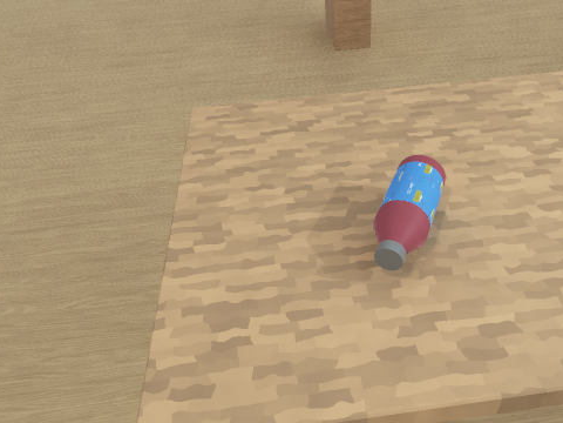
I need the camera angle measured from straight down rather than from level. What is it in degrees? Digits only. 50
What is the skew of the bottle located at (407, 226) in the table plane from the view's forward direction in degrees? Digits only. 30
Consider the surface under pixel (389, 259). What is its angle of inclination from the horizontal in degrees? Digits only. 90
